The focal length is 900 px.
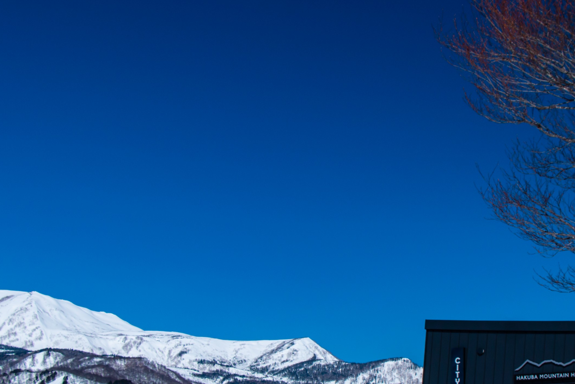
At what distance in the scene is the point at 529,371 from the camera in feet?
74.1

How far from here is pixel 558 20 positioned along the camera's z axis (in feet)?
37.7

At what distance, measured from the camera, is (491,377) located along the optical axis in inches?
911

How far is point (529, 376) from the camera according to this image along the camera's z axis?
22561 mm

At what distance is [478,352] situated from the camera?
23489 mm

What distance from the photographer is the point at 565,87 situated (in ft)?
38.0

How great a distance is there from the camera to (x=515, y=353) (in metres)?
22.9
